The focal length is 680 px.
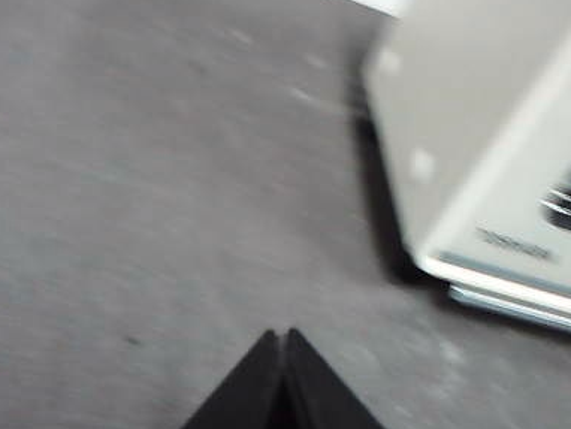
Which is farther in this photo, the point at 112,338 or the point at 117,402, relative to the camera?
the point at 112,338

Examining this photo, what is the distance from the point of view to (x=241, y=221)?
347mm

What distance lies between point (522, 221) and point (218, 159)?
0.167 metres

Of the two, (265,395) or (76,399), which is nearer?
(265,395)

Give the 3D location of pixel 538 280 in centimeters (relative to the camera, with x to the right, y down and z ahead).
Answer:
(12.4, 3.2, 33.5)

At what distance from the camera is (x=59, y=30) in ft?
1.409

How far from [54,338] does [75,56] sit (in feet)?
0.720

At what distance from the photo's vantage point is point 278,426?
0.108 m

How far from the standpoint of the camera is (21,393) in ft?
0.756

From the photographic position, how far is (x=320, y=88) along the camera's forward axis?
0.511 metres

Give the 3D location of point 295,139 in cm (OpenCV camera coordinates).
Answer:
(0.6, -4.8, 43.5)

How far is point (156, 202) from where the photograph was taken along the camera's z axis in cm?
33.3

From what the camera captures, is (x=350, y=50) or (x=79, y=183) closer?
(x=79, y=183)

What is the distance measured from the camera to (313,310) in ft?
1.038

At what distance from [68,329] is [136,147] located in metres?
0.133

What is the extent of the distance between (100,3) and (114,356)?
1.026 feet

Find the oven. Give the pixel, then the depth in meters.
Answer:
[570,109], 0.277 meters

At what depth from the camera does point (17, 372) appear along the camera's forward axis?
0.773 feet
